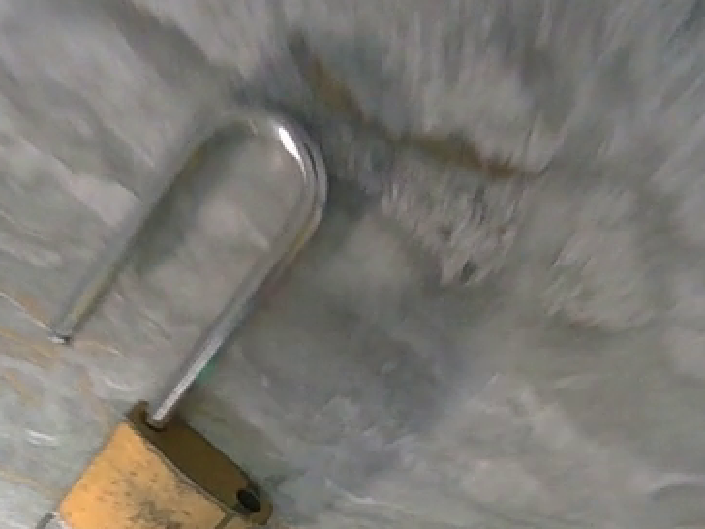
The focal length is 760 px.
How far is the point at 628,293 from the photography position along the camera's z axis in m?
0.113

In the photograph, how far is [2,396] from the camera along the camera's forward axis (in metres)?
0.134

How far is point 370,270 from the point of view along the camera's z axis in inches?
4.63

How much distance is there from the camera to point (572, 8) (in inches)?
4.12

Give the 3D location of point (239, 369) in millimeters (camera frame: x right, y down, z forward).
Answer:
(-19, 18, 125)

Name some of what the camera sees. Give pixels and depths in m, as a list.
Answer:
- thin silver shackle (243, 223): 0.118 m
- padlock (159, 514): 0.120 m

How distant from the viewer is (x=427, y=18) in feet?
0.352

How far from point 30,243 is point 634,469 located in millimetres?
105

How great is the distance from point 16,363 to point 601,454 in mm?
101

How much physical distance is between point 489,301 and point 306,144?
1.41 inches

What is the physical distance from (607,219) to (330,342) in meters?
0.044

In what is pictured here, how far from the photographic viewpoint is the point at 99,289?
12.5 cm

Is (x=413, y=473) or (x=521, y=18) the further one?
(x=413, y=473)

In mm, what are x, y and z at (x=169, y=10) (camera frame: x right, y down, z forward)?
(-27, -37, 111)

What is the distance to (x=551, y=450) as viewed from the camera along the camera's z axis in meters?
0.121

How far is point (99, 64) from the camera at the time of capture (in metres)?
0.115
